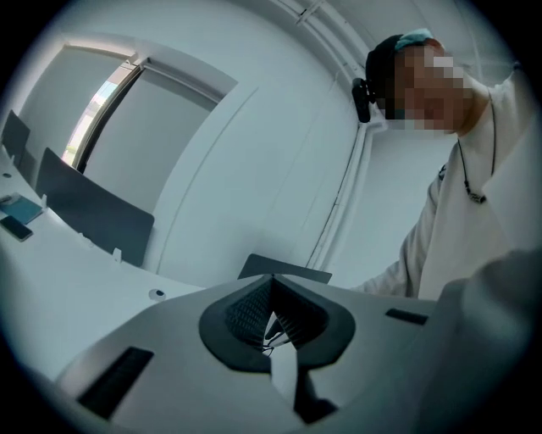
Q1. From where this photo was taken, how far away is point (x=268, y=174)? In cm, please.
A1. 70.9cm.

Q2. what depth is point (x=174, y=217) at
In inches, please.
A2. 18.9in.

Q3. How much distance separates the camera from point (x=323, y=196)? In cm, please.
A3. 98.1cm.

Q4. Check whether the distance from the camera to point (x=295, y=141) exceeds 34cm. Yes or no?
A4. Yes.

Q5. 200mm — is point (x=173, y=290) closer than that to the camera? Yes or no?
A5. No.

